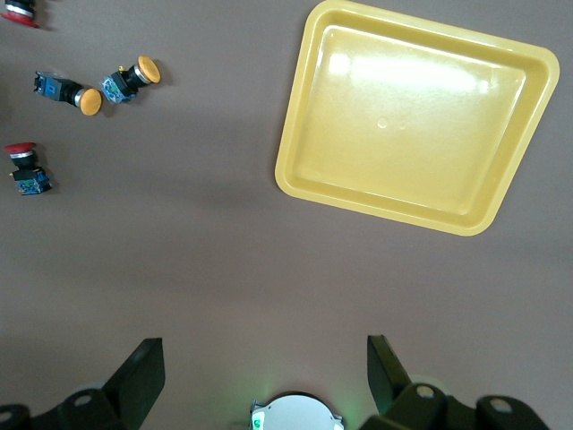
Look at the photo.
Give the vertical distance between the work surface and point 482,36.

Its height is 2.5 centimetres.

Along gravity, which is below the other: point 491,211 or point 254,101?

It's point 254,101.

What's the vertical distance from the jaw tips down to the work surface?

I'd estimate 39.0 centimetres.

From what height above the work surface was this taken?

It's 52.2 centimetres up.

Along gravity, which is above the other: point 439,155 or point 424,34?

Point 424,34 is higher.

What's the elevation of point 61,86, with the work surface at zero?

Its height is 3.6 centimetres.

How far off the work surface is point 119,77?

It's 2.8 centimetres up.

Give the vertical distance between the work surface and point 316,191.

It's 2.3 centimetres up.

